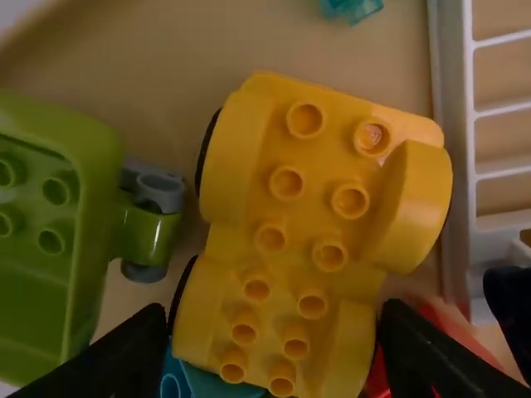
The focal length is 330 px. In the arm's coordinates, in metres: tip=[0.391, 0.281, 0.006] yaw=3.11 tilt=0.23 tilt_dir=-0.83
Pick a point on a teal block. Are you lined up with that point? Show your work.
Teal block: at (207, 382)
Spot straight below the gripper: (274, 319)
Gap right in the image ≈ -0.017 m
Gap up in the image ≈ -0.017 m
Image right, in the arm's axes = (cos(yaw), sin(yaw)) = (cos(3.11), sin(3.11)) = (-1.000, 0.032)
Image up, in the arm's axes = (-sin(yaw), cos(yaw)) = (-0.032, -1.000)
Move = gap right × image right + gap up × image up = -0.017 × (-1.000, 0.032) + (-0.017) × (-0.032, -1.000) = (0.018, 0.016) m
Goal = tip + move = (0.391, 0.281) + (0.018, 0.016) = (0.409, 0.297) m
Length of the move = √(0.018² + 0.016²) = 0.024 m
Lined up (within 0.02 m)? 0.024 ≥ 0.02, so no
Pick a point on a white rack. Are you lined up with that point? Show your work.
White rack: at (454, 148)
Spot straight below the gripper: (274, 319)
Gap right in the image ≈ 0.050 m
Gap up in the image ≈ 0.048 m
Image right, in the arm's axes = (cos(yaw), sin(yaw)) = (cos(3.11), sin(3.11)) = (-1.000, 0.032)
Image up, in the arm's axes = (-sin(yaw), cos(yaw)) = (-0.032, -1.000)
Move = gap right × image right + gap up × image up = 0.050 × (-1.000, 0.032) + 0.048 × (-0.032, -1.000) = (-0.052, -0.046) m
Goal = tip + move = (0.391, 0.281) + (-0.052, -0.046) = (0.339, 0.235) m
Length of the move = √((-0.052)² + (-0.046)²) = 0.069 m
Lined up (within 0.02 m)? 0.069 ≥ 0.02, so no
